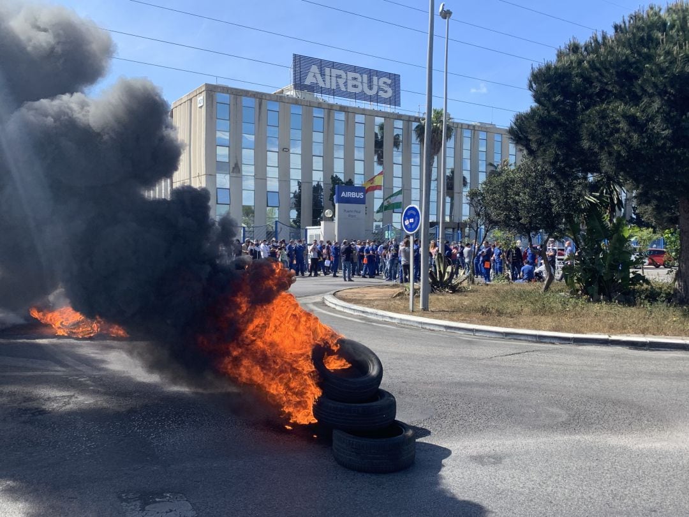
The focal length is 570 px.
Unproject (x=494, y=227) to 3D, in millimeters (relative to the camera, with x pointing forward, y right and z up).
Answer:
(20359, 5329, 1098)

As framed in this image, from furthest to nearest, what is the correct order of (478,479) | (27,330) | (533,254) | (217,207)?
(217,207) → (533,254) → (27,330) → (478,479)

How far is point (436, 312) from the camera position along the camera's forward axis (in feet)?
43.7

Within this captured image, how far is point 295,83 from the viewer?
1842 inches

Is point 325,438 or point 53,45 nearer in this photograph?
point 325,438

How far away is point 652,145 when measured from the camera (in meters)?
11.6

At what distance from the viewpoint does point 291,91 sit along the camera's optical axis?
47312 mm

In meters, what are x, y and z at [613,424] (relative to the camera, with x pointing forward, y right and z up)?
(5.46, 2.56, -1.58)

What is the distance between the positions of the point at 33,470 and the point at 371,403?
250 centimetres

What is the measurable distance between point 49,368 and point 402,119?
4669 centimetres

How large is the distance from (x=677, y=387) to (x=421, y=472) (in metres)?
4.43

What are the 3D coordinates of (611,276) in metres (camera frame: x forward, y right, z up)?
(14.14, 6.58, -0.45)

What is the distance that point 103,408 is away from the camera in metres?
5.49

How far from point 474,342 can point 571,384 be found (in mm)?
3149

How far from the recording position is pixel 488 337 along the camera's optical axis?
10.7 meters

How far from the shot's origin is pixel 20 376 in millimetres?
6598

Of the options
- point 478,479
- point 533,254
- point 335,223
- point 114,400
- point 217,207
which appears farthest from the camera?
point 217,207

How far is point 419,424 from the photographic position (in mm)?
5336

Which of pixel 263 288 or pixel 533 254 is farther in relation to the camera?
pixel 533 254

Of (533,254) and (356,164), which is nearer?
(533,254)

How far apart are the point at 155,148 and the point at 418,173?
4693cm

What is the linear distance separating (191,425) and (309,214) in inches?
1657

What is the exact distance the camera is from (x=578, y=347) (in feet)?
32.3
